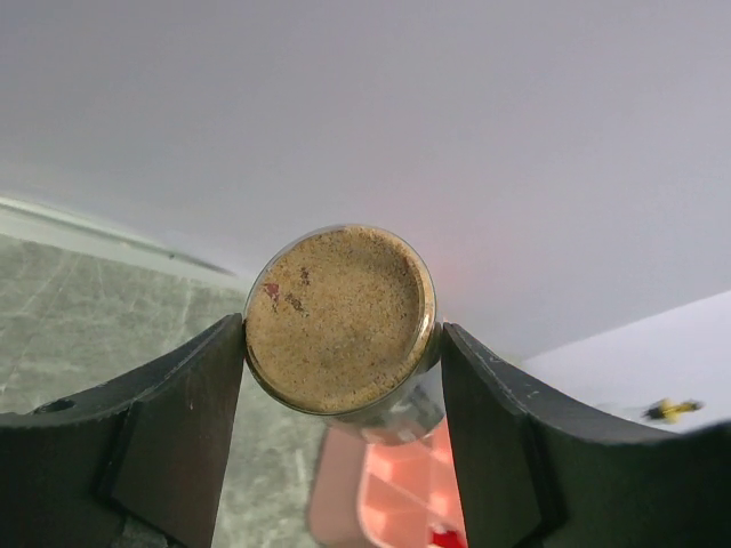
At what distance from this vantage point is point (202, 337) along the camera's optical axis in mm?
121

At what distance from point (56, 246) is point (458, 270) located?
42.7cm

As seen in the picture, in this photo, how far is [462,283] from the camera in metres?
0.608

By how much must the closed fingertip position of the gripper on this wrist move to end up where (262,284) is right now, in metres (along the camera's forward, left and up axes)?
(0.002, 0.028, 0.015)

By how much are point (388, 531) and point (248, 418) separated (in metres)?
0.191

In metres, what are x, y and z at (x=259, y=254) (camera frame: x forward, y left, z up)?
(0.478, 0.111, 0.024)

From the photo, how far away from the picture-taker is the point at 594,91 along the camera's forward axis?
1.107 ft

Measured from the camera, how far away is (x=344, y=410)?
0.128m

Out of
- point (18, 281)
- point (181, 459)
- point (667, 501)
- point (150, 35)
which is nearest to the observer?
point (667, 501)

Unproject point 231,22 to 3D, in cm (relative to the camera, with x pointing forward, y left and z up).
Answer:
(25.2, 7.6, 14.5)

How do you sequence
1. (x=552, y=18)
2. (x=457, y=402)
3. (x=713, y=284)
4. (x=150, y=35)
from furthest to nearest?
(x=713, y=284) → (x=552, y=18) → (x=150, y=35) → (x=457, y=402)

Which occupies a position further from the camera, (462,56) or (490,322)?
(490,322)

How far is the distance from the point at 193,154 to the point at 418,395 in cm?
27.9

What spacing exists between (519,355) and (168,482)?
0.972 metres

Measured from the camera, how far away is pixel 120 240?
41.3cm

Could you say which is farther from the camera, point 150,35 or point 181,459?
point 150,35

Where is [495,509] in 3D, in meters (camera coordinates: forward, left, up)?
(0.086, -0.026, -0.045)

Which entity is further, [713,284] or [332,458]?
[713,284]

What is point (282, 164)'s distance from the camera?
36.3 cm

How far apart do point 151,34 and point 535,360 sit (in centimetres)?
94.7

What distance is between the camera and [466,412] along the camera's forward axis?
0.110 meters

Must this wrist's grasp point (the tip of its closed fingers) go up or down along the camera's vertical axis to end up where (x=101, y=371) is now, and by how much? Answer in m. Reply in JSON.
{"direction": "down", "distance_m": 0.057}

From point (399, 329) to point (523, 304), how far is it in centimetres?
61.7

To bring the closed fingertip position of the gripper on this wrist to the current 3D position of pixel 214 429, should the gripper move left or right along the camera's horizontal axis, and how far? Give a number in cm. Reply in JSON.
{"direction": "left", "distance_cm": 3.2}

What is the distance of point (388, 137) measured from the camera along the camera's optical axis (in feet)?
1.150

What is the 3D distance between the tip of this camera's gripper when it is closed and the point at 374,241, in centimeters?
3.1

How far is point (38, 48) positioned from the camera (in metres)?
0.251
